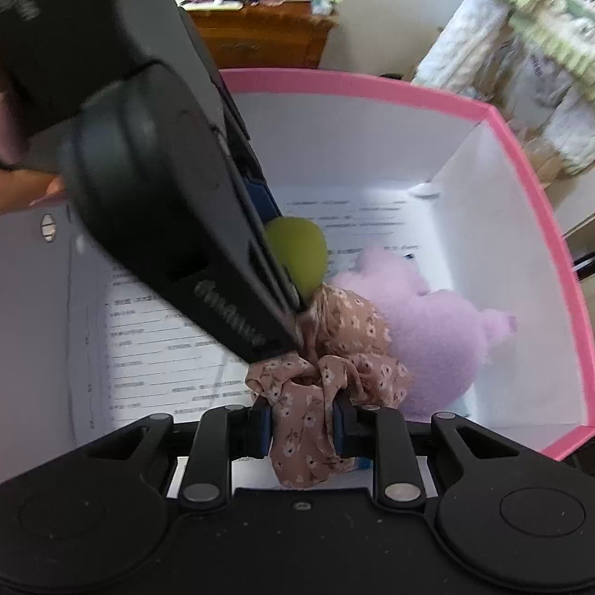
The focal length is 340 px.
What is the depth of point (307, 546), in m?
0.045
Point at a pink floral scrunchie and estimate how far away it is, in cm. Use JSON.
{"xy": [332, 366], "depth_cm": 13.3}
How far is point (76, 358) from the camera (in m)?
0.188
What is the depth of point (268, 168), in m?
0.210
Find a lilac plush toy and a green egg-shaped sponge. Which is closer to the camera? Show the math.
Lilac plush toy: at (433, 338), depth ≈ 18.1 cm
Green egg-shaped sponge: at (300, 247), depth ≈ 16.1 cm
Compare the depths: 16.1 < 18.1
Closer to the camera: green egg-shaped sponge
